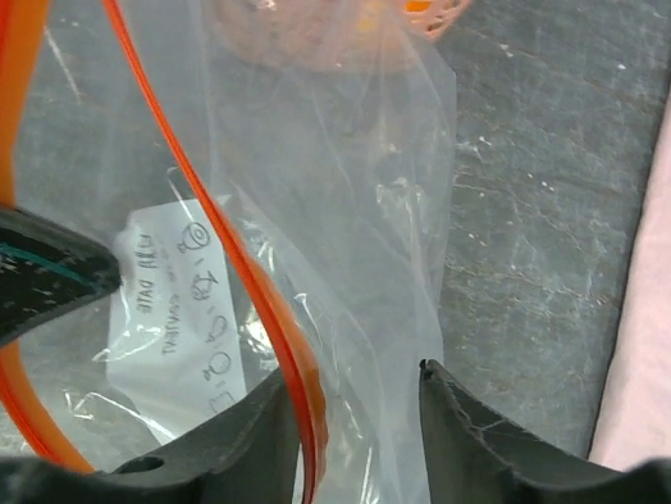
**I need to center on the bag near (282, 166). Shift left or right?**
Left.

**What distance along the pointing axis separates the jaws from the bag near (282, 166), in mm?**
203 mm.

